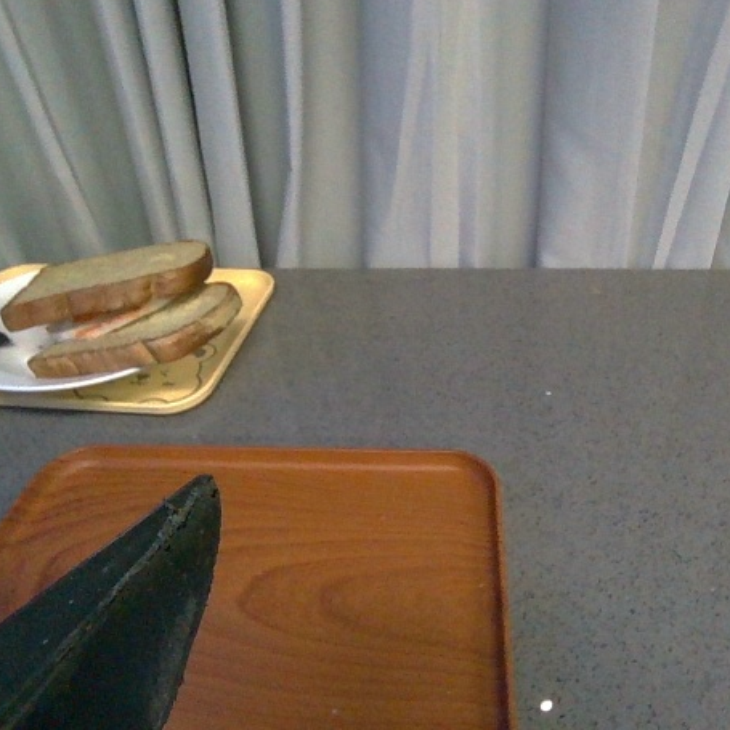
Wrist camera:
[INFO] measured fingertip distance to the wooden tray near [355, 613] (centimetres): 27.7
